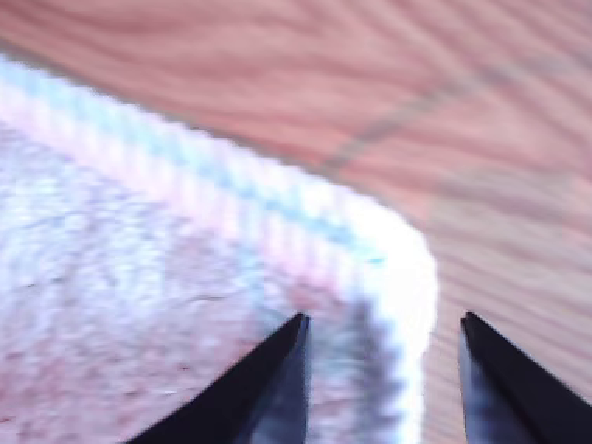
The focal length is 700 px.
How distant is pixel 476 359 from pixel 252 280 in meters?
0.07

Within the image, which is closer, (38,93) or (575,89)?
(575,89)

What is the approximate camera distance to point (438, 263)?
0.530 ft

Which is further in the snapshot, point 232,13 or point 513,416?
point 232,13

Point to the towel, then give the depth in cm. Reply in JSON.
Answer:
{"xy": [55, 309], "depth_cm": 17.6}

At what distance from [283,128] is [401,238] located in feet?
0.12

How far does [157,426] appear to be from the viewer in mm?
93

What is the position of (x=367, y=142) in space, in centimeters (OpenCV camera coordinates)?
(1.7, -1.9, 16.2)

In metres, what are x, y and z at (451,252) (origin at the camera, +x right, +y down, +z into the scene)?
(0.036, 0.007, 0.160)

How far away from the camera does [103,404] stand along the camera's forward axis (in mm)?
176

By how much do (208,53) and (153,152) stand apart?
27mm

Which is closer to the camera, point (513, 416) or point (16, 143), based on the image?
point (513, 416)

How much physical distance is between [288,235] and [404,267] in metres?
0.03

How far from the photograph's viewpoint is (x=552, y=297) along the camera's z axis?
156 millimetres

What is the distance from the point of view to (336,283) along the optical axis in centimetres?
15.7

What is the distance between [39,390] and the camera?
0.18 metres

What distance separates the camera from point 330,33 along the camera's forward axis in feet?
0.53

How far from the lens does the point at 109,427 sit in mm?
177
